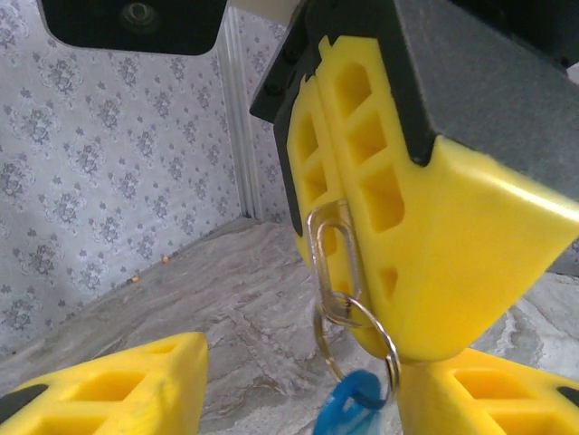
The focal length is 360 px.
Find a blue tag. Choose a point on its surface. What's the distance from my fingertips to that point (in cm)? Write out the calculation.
Where the fingertips would meet: pixel (298, 351), depth ≈ 9.3 cm
Blue tag: pixel (350, 411), depth ≈ 7.5 cm
Forward = object depth − fingertip depth = 7.5 − 9.3 = -1.8 cm
Right of the fingertips ≈ 1.1 cm
Down from the fingertips ≈ 0.6 cm
Total distance = √(forward² + right² + down²) = √((-1.8)² + 1.1² + 0.6²) = 2.2 cm
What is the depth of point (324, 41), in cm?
7.7
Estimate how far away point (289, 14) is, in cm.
10.7
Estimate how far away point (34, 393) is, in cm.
6.2
